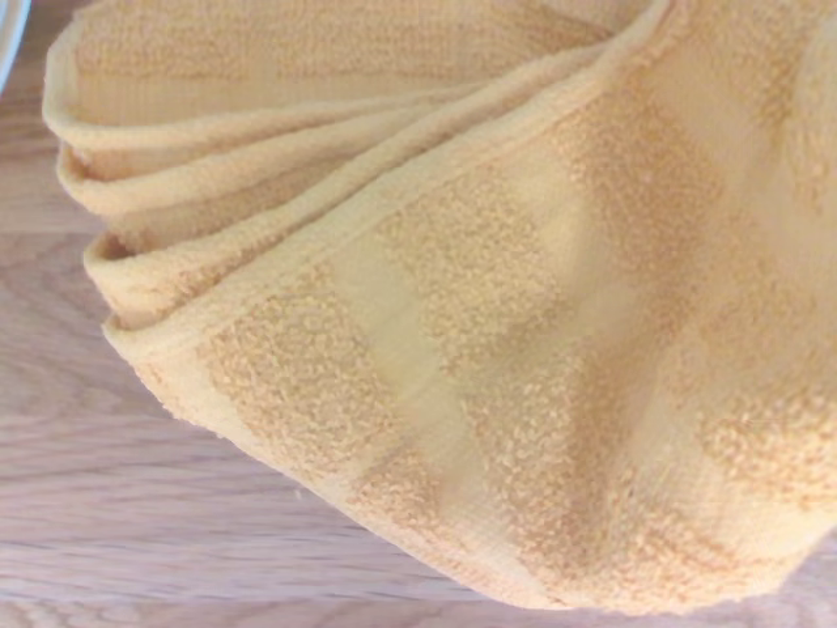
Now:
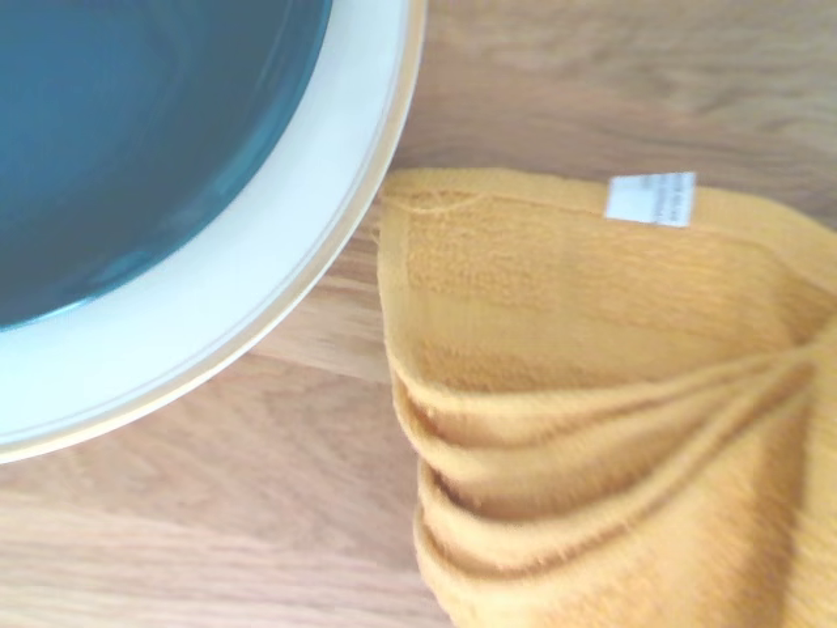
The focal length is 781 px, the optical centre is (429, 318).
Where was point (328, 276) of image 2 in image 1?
[38, 139]
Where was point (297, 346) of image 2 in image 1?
[20, 215]
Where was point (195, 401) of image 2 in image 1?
out of view
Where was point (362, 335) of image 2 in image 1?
hidden
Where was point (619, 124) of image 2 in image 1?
out of view
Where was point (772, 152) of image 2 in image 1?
out of view
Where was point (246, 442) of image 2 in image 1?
out of view
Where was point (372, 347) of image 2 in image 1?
hidden
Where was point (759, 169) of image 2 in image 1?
out of view
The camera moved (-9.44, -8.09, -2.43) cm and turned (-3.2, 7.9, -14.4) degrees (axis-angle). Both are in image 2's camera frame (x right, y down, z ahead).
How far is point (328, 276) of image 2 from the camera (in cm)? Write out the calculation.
In image 1: (38, 139)
Lens distortion: small
With the camera's turn undone = (38, 139) rotated by (3.2, -7.9, 14.4) degrees = (-45, -40)
Disparity in x = -45 − 328 = -373 px
Pixels from centre = -45 − 429 = -474 px
Depth = (focal length × move right − pixels from centre × move ahead) / disparity = (781 × (-9.44) − (-474) × (-2.43)) / (-373) = (-7372.64 − 1151.82) / (-373) = -8524.46 / (-373) = 22.9 cm
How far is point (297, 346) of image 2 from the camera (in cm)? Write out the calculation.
In image 1: (20, 215)
Lens distortion: small
With the camera's turn undone = (20, 215) rotated by (3.2, -7.9, 14.4) degrees = (-85, 37)
Disparity in x = -85 − 297 = -382 px
Pixels from centre = -85 − 429 = -514 px
Depth = (focal length × move right − pixels from centre × move ahead) / disparity = (781 × (-9.44) − (-514) × (-2.43)) / (-382) = (-7372.64 − 1249.02) / (-382) = -8621.66 / (-382) = 22.6 cm
